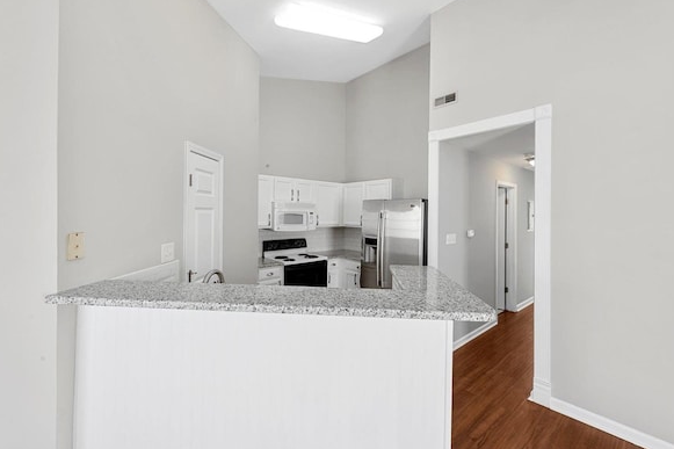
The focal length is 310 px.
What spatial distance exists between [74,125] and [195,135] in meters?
1.14

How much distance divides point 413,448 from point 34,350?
5.34 feet

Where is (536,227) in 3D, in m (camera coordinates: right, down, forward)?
(1.52, 0.02, 2.38)

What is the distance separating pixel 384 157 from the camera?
4.60 metres

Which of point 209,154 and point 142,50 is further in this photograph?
point 209,154

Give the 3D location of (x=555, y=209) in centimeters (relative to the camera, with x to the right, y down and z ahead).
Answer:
(159, -11, 227)

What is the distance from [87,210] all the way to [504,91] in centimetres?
294

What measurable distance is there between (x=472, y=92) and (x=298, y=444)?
2.86 meters

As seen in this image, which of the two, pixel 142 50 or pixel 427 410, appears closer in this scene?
pixel 427 410

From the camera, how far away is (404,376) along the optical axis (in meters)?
1.24

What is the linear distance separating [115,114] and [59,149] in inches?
17.0

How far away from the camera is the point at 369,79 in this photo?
4.77 metres

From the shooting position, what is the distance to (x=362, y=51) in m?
3.92

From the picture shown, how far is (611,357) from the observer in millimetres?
2054

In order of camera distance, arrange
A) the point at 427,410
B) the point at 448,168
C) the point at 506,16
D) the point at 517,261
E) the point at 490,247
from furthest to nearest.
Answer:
the point at 517,261 > the point at 490,247 > the point at 448,168 > the point at 506,16 > the point at 427,410

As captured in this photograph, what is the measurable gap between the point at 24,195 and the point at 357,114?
14.3 feet

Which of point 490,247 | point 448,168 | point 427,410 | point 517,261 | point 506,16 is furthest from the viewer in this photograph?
point 517,261

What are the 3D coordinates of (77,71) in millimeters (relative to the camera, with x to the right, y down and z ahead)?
(-1225, -725, 1456)

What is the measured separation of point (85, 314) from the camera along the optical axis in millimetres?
1377

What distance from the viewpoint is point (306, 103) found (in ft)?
16.4

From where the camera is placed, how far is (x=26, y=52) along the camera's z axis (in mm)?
1344

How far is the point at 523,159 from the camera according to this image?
435 centimetres

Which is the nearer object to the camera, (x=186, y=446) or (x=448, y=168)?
(x=186, y=446)
